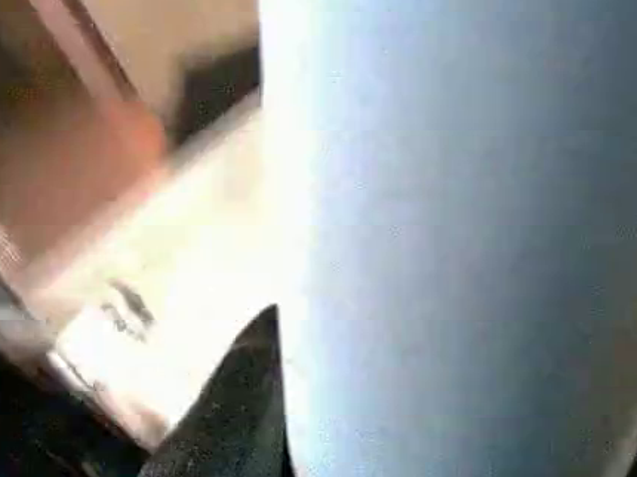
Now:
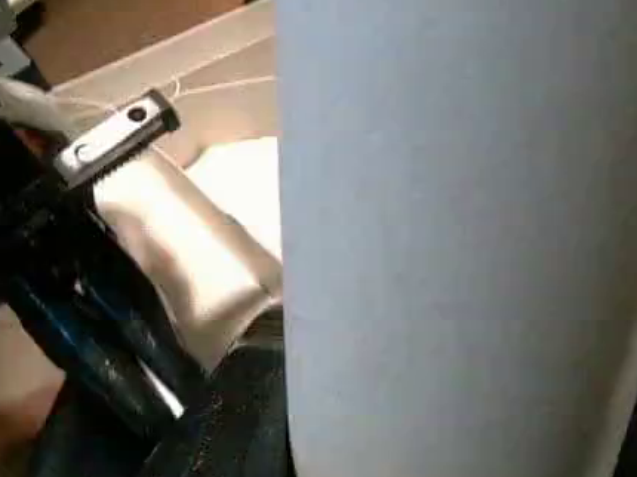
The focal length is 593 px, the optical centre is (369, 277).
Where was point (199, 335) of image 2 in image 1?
out of view
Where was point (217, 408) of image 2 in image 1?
on the gripper
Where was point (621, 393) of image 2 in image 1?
on the gripper
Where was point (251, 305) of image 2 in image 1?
hidden
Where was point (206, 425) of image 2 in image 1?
on the gripper
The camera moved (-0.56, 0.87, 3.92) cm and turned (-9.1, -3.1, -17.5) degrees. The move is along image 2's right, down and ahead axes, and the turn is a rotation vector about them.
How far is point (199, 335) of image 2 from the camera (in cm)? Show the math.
In image 1: out of view, so can't triangulate
Estimated depth ≈ 26.3 cm
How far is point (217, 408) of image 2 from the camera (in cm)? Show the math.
In image 1: it moves with the camera, so can't triangulate
Estimated depth ≈ 7.3 cm
